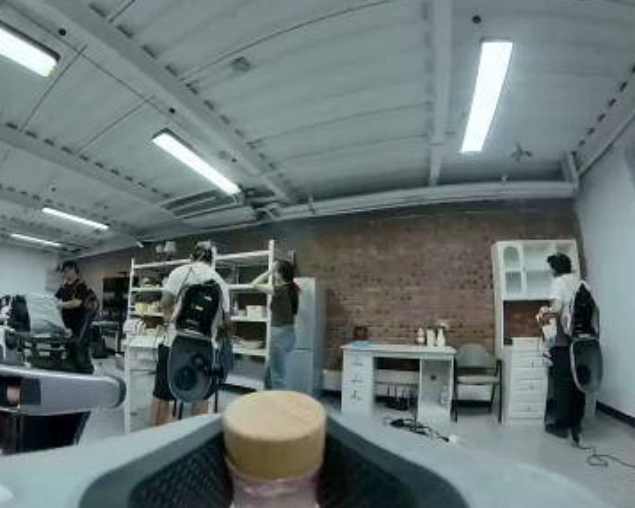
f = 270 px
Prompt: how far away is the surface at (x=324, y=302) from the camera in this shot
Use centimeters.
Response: The estimated depth of the surface at (x=324, y=302) from the camera is 340.4 cm.

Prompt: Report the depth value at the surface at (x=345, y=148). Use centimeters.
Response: From the viewpoint of this photo, the surface at (x=345, y=148) is 295.0 cm away.

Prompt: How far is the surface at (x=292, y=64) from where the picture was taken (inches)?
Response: The surface at (x=292, y=64) appears at a camera distance of 73.5 in.

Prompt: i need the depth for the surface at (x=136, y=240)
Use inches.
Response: Looking through the camera, the surface at (x=136, y=240) is about 179.8 in away.

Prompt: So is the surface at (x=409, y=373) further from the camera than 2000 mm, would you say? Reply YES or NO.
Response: YES.

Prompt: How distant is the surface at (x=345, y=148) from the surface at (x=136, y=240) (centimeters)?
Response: The Euclidean distance from the surface at (x=136, y=240) to the surface at (x=345, y=148) measures 422.6 cm.

